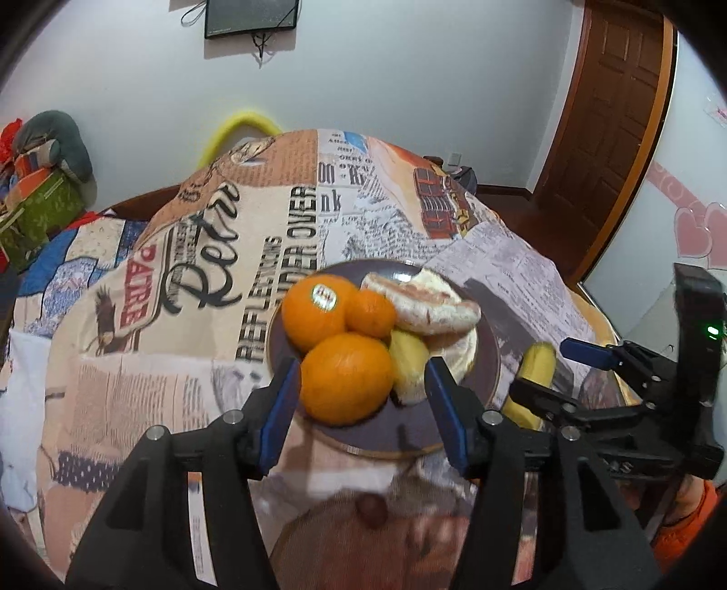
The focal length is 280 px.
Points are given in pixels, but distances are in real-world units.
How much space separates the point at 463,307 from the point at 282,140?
1.582ft

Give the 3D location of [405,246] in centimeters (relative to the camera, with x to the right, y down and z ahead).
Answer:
(5.0, -5.8, 34.0)

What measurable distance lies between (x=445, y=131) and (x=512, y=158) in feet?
2.292

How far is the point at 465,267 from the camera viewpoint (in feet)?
1.053

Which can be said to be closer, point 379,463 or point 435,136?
point 379,463

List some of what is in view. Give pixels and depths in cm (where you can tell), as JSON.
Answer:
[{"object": "sticker", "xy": [324, 297], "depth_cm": 18.9}, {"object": "dark screen", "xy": [251, 17]}, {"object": "brown door", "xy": [609, 135]}]

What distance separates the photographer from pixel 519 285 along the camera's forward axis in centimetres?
31.1

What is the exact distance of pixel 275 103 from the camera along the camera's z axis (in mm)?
1039

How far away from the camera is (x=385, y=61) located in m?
1.024

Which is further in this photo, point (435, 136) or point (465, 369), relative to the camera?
point (435, 136)

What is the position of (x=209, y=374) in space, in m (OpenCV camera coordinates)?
(-0.120, 0.063, 0.186)

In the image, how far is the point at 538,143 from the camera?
5.478ft

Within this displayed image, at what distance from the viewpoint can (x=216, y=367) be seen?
0.630 feet

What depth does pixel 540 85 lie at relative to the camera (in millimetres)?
1255

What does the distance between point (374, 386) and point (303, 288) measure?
84 millimetres

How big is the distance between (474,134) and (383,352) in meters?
1.838

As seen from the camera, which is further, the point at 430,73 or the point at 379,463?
the point at 430,73

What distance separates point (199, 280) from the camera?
0.887 feet
